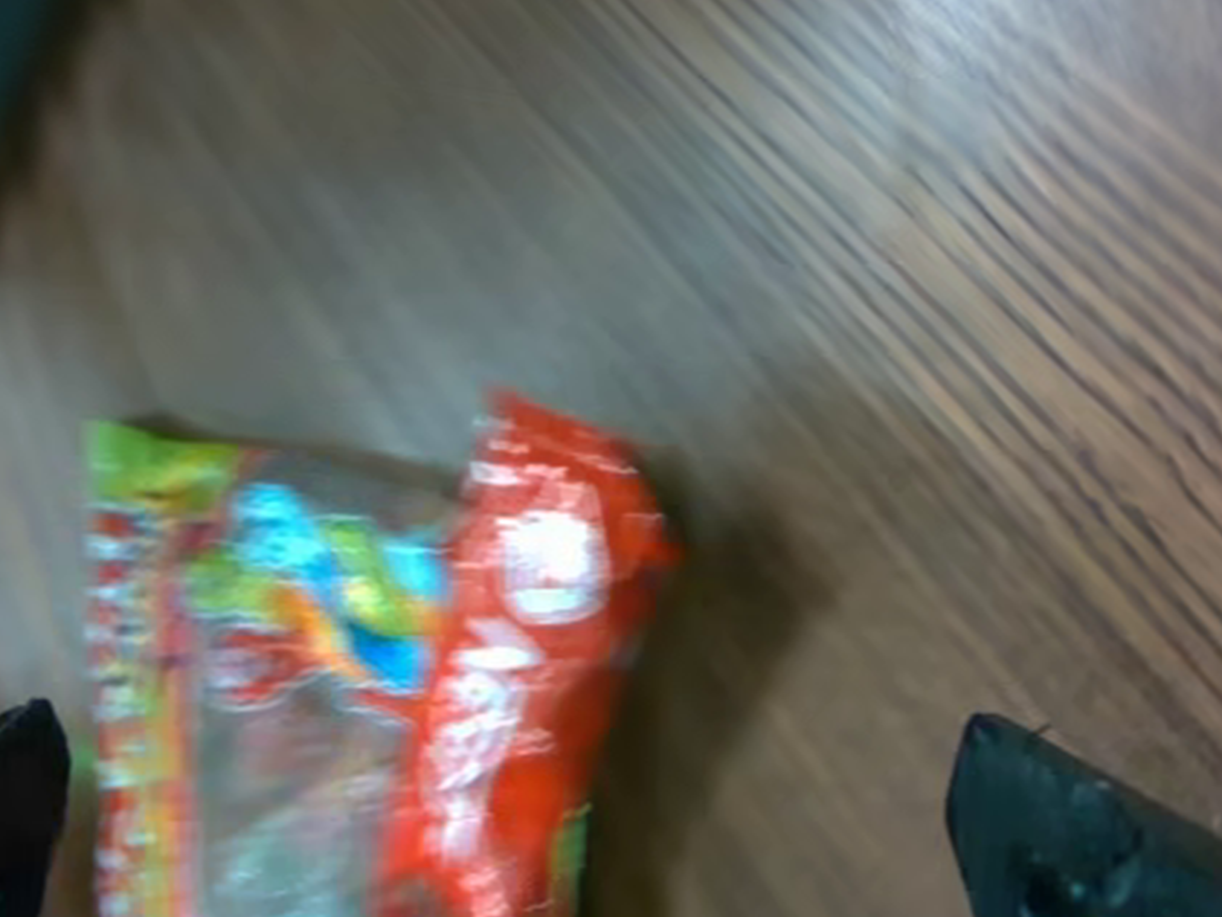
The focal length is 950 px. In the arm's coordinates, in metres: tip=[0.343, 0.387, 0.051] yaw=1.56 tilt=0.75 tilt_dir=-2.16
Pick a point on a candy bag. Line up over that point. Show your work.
Candy bag: at (558, 549)
Where the gripper would land: (763, 622)
Gap right in the image ≈ -0.013 m
Gap up in the image ≈ 0.015 m
Image right, in the arm's axes = (cos(yaw), sin(yaw)) = (cos(1.56), sin(1.56)) = (0.011, 1.000)
Image up, in the arm's axes = (-sin(yaw), cos(yaw)) = (-1.000, 0.011)
Move = gap right × image right + gap up × image up = -0.013 × (0.011, 1.000) + 0.015 × (-1.000, 0.011) = (-0.015, -0.013) m
Target = tip + move = (0.343, 0.387) + (-0.015, -0.013) = (0.328, 0.374) m
Length of the move = √((-0.015)² + (-0.013)²) = 0.01985 m
Lined up before moving (within 0.02 m)? 0.01985 < 0.02, so yes
